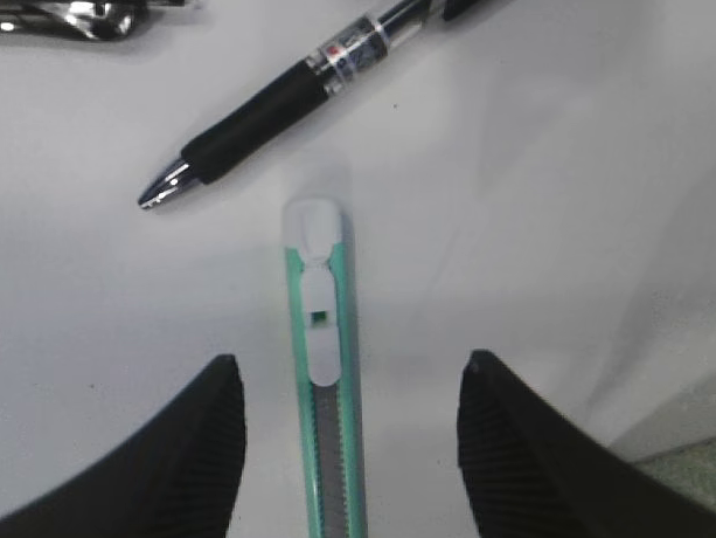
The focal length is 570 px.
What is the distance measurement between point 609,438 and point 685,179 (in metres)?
0.083

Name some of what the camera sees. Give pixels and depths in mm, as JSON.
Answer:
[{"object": "knife", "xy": [328, 435], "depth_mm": 165}]

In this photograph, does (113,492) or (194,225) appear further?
(194,225)

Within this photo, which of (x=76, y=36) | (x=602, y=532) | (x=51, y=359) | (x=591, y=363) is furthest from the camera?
(x=591, y=363)

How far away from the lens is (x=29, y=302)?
0.489ft

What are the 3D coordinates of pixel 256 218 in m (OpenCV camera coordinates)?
(-0.027, -0.014, 0.153)

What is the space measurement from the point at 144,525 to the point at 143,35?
11.6 centimetres

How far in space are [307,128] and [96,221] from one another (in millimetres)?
59

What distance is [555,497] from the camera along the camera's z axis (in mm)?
72

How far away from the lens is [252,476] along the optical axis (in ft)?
0.555

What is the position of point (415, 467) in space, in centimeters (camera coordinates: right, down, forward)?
(1.7, 6.0, 17.6)

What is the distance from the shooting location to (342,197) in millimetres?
156

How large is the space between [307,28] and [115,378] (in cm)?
10.6

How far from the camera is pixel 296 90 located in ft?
0.454

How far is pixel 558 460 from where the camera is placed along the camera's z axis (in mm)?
79

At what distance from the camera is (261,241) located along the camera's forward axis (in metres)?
0.155

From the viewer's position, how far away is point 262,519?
0.172 meters

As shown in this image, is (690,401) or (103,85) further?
(690,401)
